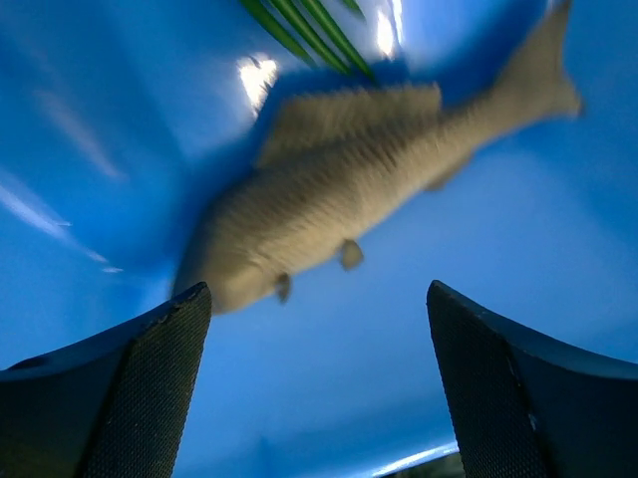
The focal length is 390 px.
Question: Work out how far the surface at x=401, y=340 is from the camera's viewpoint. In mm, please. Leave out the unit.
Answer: 180

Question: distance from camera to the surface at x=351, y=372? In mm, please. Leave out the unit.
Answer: 178

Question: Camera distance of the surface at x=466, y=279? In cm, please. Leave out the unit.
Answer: 18.7

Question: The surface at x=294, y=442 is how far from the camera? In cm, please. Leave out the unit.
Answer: 16.8

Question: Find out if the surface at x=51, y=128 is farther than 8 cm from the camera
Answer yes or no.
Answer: yes

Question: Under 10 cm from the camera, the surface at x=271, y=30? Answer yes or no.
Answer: no

